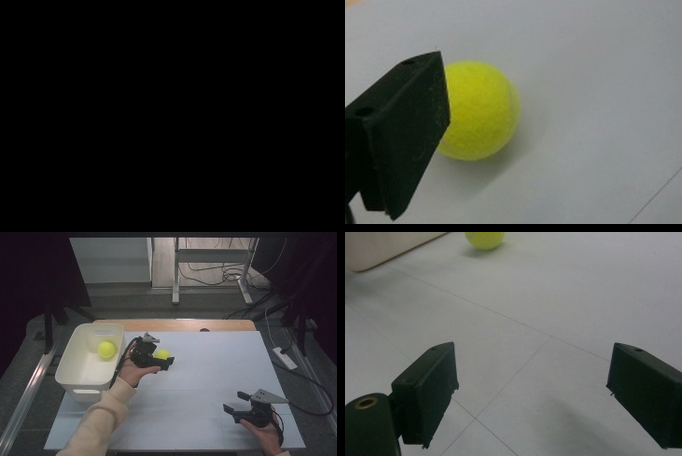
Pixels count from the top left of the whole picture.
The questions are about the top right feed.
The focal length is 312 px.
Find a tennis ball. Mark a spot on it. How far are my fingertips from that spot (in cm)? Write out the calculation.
Where the fingertips would meet: at (567, 82), depth ~ 10.8 cm
Tennis ball: at (482, 109), depth ~ 18.4 cm
Ahead = object depth - fingertip depth = 18.4 - 10.8 = 7.6 cm
Right of the fingertips ~ -4.7 cm
Down from the fingertips ~ 1.3 cm
Total distance = sqrt(ahead**2 + right**2 + down**2) = sqrt(7.6**2 + (-4.7)**2 + 1.3**2) = 9.0 cm
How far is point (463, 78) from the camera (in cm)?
18.9
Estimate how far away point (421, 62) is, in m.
0.088
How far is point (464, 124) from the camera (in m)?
0.182
